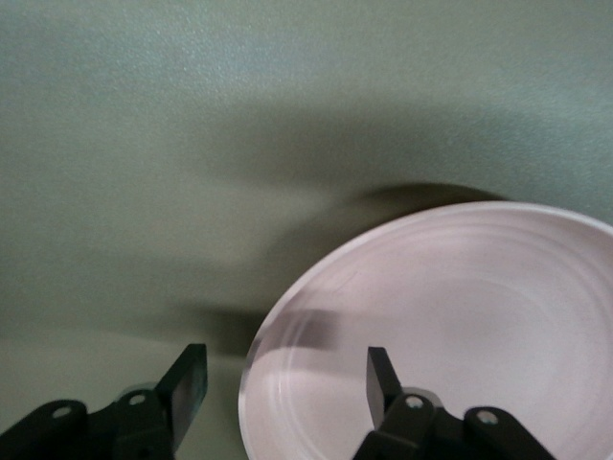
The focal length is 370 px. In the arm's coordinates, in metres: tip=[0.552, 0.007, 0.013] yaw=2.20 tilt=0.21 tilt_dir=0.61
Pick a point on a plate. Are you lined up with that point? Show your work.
Plate: at (486, 297)
Going straight down, the gripper lands at: (287, 358)
Error right in the picture ≈ 0.091 m
Error up in the picture ≈ 0.029 m
Picture right, in the arm's axes = (cos(yaw), sin(yaw)) = (cos(2.20), sin(2.20)) = (-0.589, 0.808)
Picture up, in the arm's axes = (-sin(yaw), cos(yaw)) = (-0.808, -0.589)
Move = error right × picture right + error up × picture up = 0.091 × (-0.589, 0.808) + 0.029 × (-0.808, -0.589) = (-0.077, 0.056) m
New position = tip + move = (0.552, 0.007) + (-0.077, 0.056) = (0.475, 0.063) m
Distance to move = √((-0.077)² + 0.056²) = 0.095 m
Lined up (within 0.02 m)? 0.095 ≥ 0.02, so no
